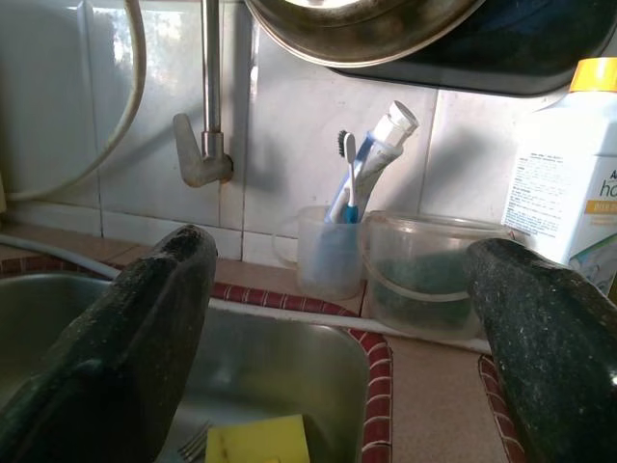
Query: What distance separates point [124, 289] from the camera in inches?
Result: 2.6
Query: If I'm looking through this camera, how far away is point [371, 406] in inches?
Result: 9.9
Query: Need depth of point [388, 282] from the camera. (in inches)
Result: 12.1
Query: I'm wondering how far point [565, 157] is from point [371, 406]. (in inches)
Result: 8.9
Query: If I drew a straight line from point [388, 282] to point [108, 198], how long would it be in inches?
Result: 14.3
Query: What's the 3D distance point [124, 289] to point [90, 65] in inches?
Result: 18.5
